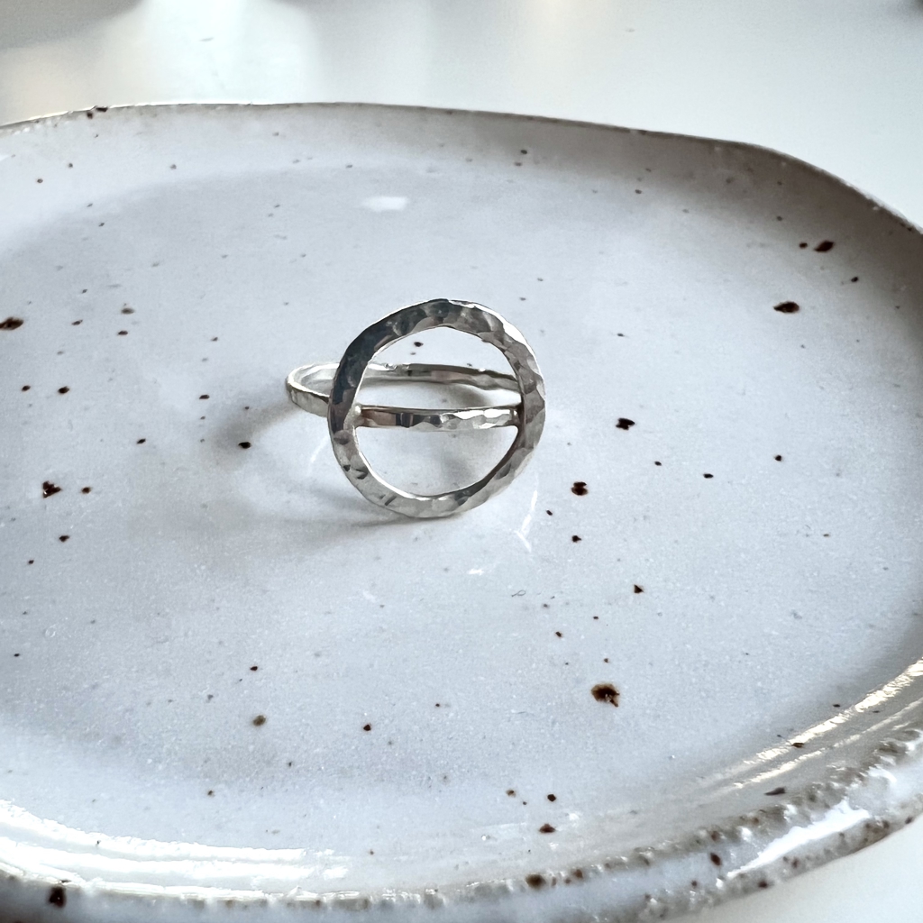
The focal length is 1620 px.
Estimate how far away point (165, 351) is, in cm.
14.9
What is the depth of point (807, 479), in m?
0.137
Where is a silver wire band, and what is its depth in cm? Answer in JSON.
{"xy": [409, 417], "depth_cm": 13.1}
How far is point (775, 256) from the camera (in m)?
0.164
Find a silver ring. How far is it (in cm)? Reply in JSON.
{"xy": [360, 369], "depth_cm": 12.8}
